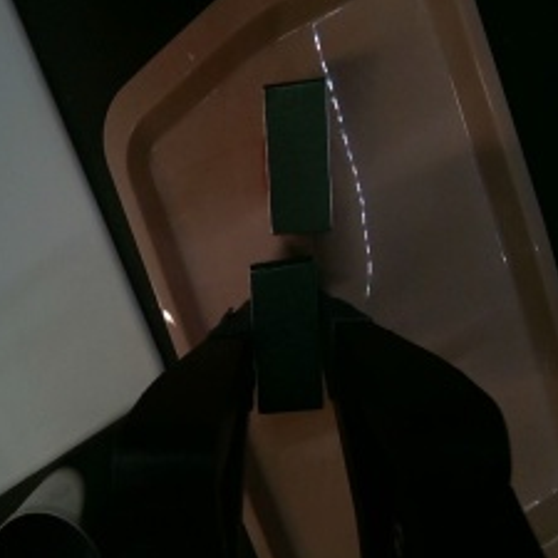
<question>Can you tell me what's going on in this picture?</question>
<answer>In a dimly lit scene, dark gripper jaws are around a dark green block above a tan or pinkish tray, with another green block lying nearby.</answer>
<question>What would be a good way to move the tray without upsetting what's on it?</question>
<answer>Keep it level and lift it slowly by opposite edges so nothing slides.</answer>
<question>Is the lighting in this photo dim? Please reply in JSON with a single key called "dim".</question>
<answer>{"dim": true}</answer>
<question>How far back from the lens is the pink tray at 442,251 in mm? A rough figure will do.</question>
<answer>164 mm</answer>
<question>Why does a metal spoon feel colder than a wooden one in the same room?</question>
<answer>Metal conducts heat away from your hand faster than wood does.</answer>
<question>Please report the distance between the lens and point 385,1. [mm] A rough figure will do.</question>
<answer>154 mm</answer>
